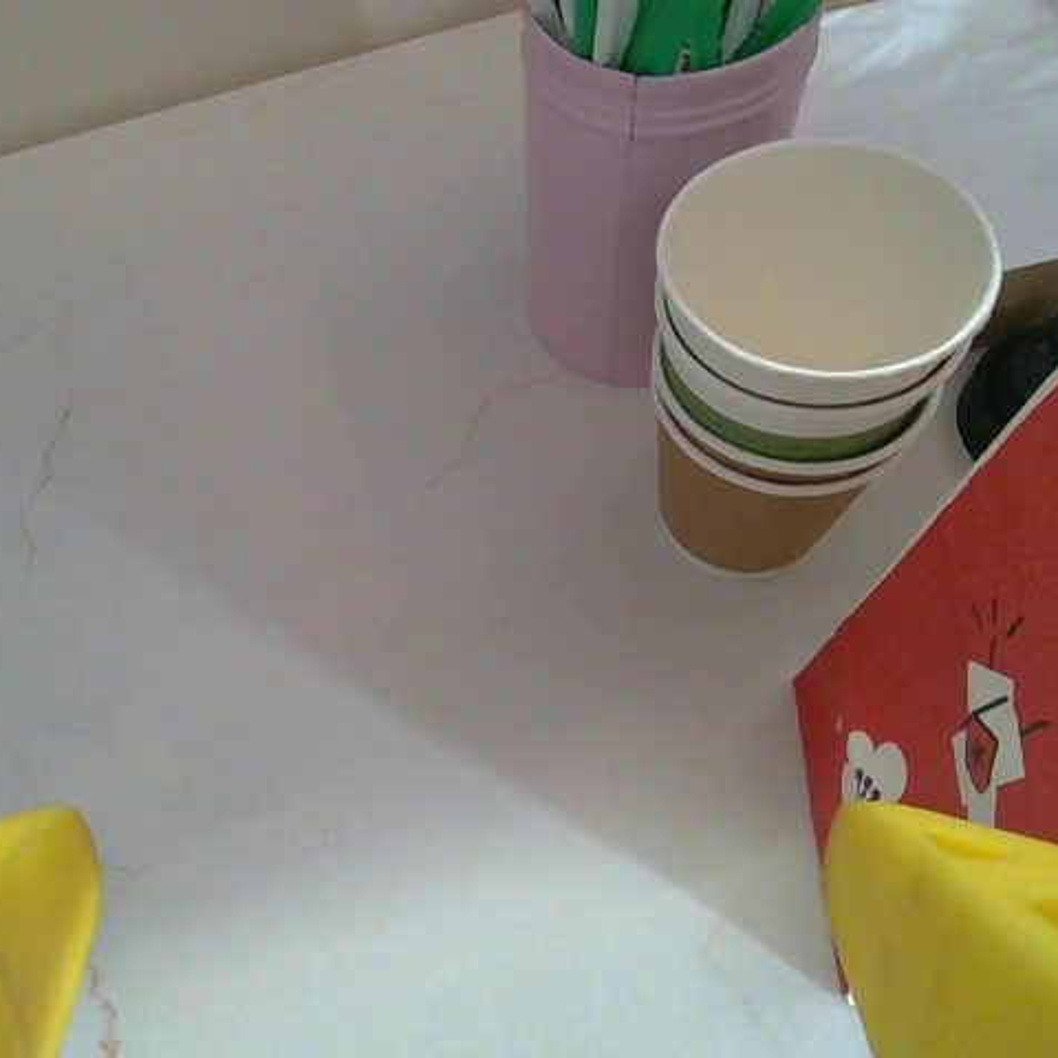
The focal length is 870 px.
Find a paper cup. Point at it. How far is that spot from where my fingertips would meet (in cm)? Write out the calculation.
Where the fingertips would meet: pixel (459, 850), depth ≈ 9.4 cm
Paper cup: pixel (827, 270), depth ≈ 27.9 cm
Forward = object depth - fingertip depth = 27.9 - 9.4 = 18.5 cm
Right of the fingertips ≈ 12.3 cm
Down from the fingertips ≈ -11.9 cm
Straight-line distance = sqrt(forward^2 + right^2 + down^2) = sqrt(18.5^2 + 12.3^2 + (-11.9)^2) = 25.2 cm
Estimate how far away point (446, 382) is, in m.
0.415
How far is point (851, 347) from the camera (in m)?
0.294
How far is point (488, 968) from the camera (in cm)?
29.2
